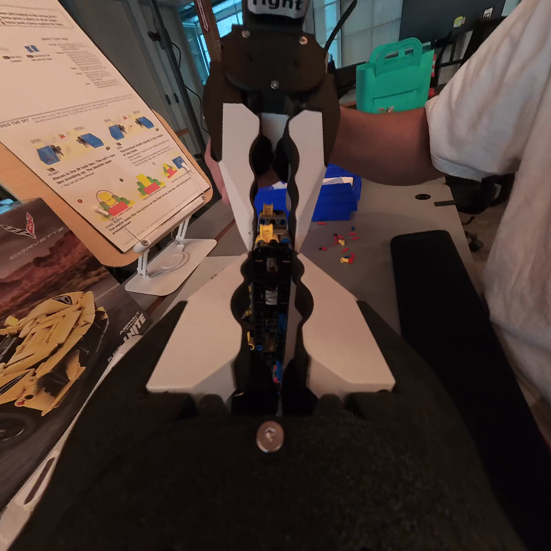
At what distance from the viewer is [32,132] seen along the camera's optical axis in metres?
0.359

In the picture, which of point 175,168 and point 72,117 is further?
point 175,168

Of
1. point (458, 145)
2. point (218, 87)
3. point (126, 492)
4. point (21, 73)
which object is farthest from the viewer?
point (21, 73)

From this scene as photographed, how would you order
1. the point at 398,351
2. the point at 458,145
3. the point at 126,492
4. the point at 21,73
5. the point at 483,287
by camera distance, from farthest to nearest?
1. the point at 21,73
2. the point at 483,287
3. the point at 458,145
4. the point at 398,351
5. the point at 126,492

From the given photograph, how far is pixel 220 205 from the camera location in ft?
2.873

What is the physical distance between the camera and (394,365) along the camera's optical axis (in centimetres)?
6.9

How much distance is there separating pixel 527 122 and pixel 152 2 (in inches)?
34.26

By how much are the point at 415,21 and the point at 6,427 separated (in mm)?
6346

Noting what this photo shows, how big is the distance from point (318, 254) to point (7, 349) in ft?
1.641

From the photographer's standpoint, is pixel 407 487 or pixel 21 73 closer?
pixel 407 487

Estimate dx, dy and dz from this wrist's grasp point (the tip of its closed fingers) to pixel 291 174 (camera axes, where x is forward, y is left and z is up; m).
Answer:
(0.012, -0.012, 0.057)

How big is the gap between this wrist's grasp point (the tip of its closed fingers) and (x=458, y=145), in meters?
0.313

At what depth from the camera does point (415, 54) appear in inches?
39.47

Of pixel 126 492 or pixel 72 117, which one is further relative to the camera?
pixel 72 117

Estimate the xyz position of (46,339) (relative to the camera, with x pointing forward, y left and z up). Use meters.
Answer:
(0.310, 0.307, -0.086)

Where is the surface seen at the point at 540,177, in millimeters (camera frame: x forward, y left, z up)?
(224, -257, 95)

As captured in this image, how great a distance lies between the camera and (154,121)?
0.520 metres

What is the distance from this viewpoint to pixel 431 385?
0.210 ft

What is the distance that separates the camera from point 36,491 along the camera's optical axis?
11.00 inches

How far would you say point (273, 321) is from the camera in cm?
16.0

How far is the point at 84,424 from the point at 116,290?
412 millimetres

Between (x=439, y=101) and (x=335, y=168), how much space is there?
16.29 inches

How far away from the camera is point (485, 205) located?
0.983 m

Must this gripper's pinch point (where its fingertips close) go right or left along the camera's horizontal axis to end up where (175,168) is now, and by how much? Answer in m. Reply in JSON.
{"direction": "left", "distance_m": 0.231}

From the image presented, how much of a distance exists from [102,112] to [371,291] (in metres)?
0.605

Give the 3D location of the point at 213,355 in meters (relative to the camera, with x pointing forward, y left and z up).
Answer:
(0.071, 0.019, -0.025)

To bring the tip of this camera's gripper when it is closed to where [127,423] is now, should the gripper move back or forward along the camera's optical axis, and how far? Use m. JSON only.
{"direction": "back", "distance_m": 0.097}
